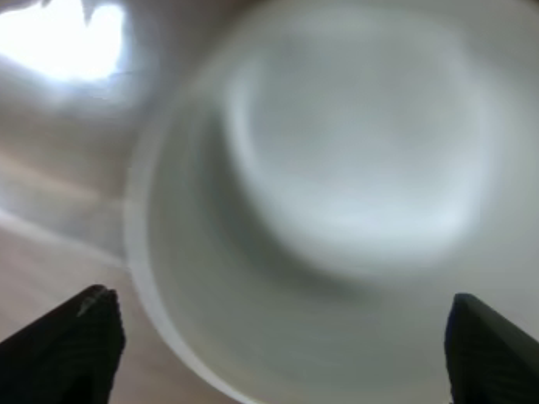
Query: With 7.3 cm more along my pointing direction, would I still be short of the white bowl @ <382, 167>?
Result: Yep.
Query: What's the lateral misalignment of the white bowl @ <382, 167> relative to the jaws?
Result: Should be 3.9 cm to the right.
